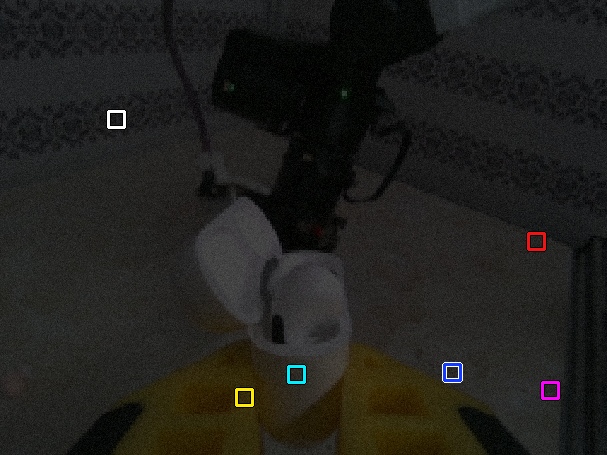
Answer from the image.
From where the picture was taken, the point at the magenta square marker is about 35.7cm away.
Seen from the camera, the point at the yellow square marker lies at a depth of 6.4cm.
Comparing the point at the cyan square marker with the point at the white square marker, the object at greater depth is the point at the white square marker.
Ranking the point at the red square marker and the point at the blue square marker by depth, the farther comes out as the point at the red square marker.
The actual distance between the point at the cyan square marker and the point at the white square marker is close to 68.2cm.
